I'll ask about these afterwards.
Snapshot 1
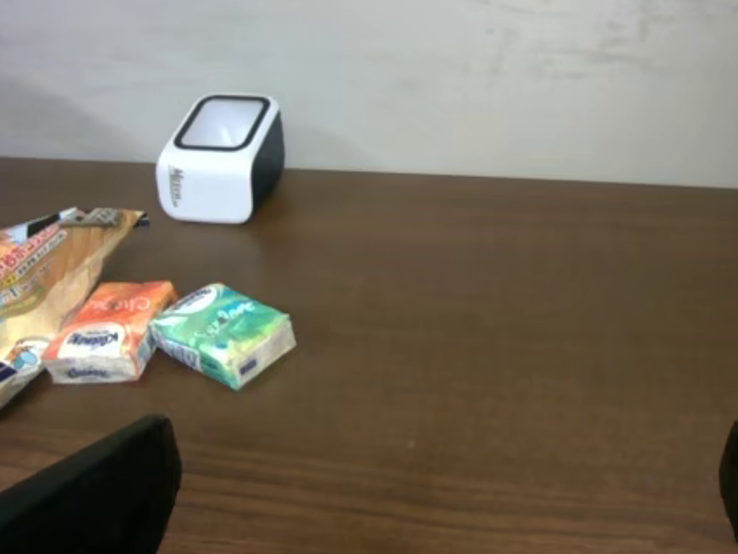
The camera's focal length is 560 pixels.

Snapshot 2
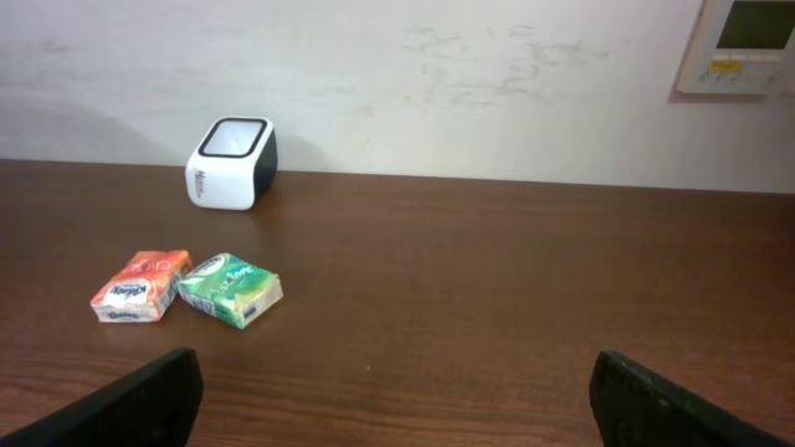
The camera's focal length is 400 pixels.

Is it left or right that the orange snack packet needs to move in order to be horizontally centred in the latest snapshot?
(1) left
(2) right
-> 2
